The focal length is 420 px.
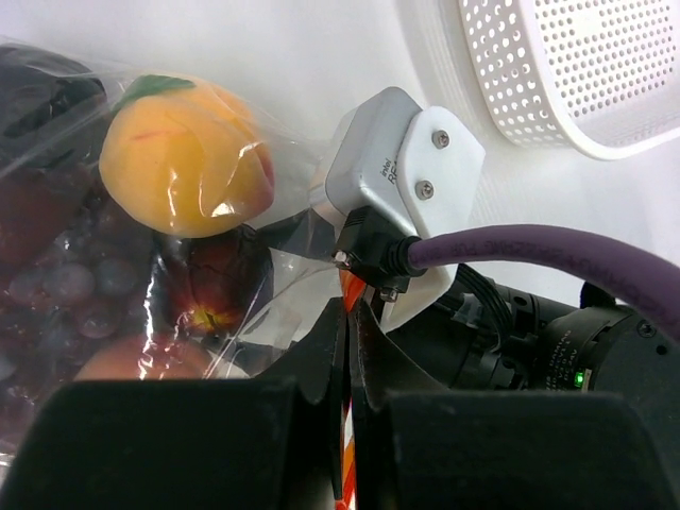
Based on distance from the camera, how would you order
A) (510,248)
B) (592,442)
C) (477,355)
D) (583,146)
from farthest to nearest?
(583,146), (477,355), (510,248), (592,442)

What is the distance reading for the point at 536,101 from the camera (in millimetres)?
292

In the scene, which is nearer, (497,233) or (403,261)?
(497,233)

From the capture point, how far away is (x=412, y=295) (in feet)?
0.52

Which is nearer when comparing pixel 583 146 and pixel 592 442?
pixel 592 442

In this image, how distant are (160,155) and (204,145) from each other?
0.02 meters

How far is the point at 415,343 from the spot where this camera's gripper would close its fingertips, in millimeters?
44

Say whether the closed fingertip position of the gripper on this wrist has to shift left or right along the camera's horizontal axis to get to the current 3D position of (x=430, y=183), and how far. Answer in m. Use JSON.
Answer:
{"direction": "right", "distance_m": 0.024}

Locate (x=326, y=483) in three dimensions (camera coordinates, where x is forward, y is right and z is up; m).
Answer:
(0.069, -0.003, -0.038)

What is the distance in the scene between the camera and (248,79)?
0.28 m

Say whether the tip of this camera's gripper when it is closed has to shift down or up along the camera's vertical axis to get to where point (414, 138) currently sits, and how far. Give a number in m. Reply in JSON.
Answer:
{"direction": "up", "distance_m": 0.054}

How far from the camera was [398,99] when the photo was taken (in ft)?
0.41

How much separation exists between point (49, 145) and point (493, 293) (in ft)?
0.73

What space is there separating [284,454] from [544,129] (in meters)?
0.33

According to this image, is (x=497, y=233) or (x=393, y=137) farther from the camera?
(x=393, y=137)

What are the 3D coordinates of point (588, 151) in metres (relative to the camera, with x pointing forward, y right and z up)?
(0.293, 0.173, 0.074)

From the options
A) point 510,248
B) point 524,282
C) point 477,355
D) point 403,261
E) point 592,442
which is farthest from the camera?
point 524,282

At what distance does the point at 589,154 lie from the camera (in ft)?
0.97

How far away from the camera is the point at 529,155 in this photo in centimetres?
38.2

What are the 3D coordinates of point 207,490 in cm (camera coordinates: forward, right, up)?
(3.0, -1.0, -1.7)

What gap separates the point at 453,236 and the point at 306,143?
21.8 centimetres

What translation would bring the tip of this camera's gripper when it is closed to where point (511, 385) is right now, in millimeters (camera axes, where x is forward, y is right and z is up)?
(29, 71, -37)

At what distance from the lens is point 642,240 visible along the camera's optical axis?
452 mm

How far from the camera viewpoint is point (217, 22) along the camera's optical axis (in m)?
0.27

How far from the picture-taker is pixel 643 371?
0.14m

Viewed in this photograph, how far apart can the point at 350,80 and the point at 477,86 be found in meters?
0.12

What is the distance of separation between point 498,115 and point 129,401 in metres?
0.36
